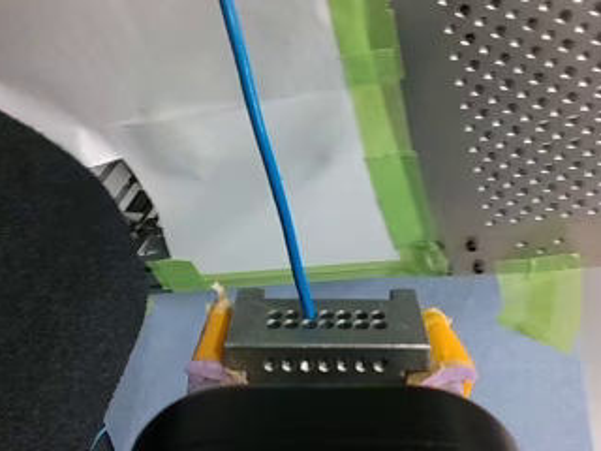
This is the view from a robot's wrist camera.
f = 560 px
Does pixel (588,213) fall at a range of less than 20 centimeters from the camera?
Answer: No
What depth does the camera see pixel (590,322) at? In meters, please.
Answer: Approximately 0.612 meters
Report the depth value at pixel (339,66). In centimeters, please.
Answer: Approximately 42.5 centimeters
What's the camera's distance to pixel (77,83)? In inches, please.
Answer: Approximately 20.6 inches
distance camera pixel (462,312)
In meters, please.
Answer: Approximately 0.669 meters
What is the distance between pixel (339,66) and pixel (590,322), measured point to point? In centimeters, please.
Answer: Approximately 41.2 centimeters
